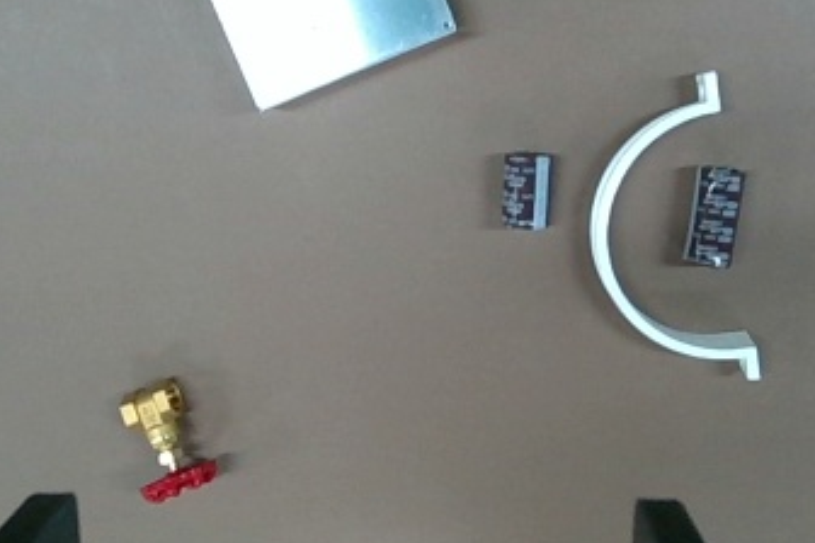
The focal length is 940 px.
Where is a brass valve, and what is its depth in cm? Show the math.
Pixel: (156, 406)
Edges: (143, 387), (184, 489)
Span in the image = √((184 − 143)² + (489 − 387)²) = 110 px
Physical span ≈ 7.2 cm
Depth = focal length × physical span / span in the image = 940 × 7.2 / 110 = 61.5 cm
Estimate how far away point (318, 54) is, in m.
0.567
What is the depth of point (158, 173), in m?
0.620
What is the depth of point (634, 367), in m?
0.629
